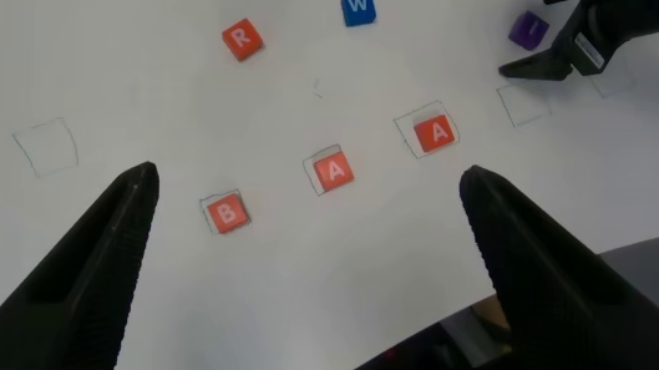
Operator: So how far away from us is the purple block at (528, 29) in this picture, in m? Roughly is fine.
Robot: 0.43
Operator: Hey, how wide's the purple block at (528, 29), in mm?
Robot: 33
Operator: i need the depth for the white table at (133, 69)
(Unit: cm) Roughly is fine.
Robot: 40
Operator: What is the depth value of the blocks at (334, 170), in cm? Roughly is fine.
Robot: 40
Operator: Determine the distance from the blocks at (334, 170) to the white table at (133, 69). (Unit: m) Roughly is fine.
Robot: 0.22
